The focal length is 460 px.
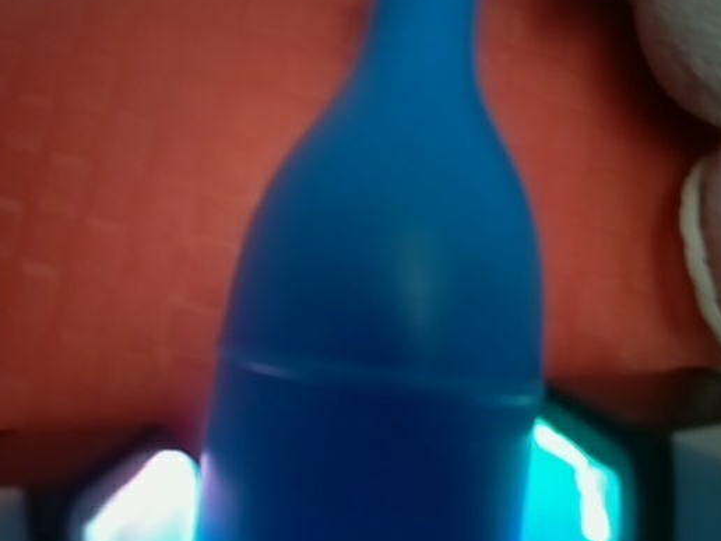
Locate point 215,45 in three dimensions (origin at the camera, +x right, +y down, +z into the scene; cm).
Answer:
(-2.5, -3.9, 7.9)

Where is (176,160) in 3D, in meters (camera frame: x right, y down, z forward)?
(-0.031, -0.019, 0.076)

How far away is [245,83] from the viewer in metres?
0.079

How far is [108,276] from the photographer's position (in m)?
0.074

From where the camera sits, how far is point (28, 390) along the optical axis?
7.1 cm

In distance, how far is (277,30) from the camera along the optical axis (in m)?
0.080

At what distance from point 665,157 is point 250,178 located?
7.9 centimetres

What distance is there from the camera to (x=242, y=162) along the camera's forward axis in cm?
7.8

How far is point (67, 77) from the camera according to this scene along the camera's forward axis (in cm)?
7.5

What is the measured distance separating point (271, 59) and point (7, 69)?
0.150 ft

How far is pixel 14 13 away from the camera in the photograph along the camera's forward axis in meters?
0.073

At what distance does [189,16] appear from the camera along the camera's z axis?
0.256 ft

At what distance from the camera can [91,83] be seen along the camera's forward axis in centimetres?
7.5

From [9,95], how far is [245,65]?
0.134 ft

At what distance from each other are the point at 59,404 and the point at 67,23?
0.065 meters

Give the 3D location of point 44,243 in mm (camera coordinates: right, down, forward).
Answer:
(-52, -5, 73)
